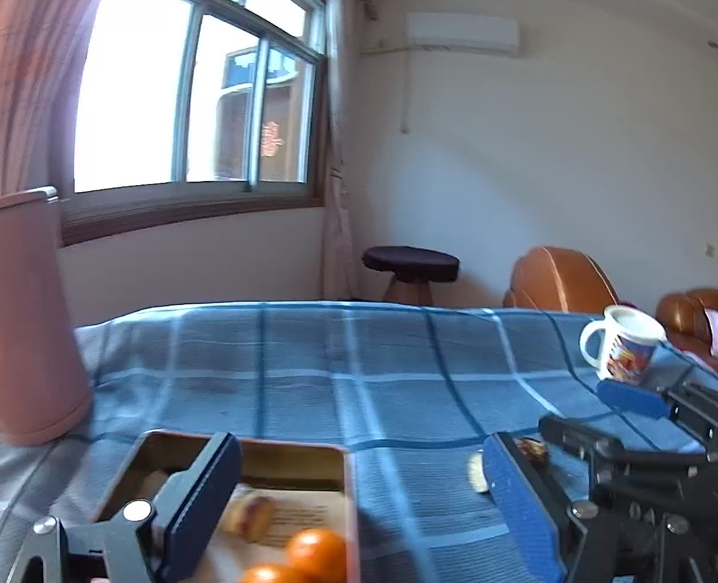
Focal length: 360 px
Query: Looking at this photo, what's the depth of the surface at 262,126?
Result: roughly 67.9 in
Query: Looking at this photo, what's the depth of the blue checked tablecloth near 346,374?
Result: roughly 15.0 in
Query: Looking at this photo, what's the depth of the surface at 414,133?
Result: roughly 94.3 in
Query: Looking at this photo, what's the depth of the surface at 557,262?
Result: roughly 52.4 in
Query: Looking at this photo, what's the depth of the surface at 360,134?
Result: roughly 98.8 in
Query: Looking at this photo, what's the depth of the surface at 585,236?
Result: roughly 84.4 in
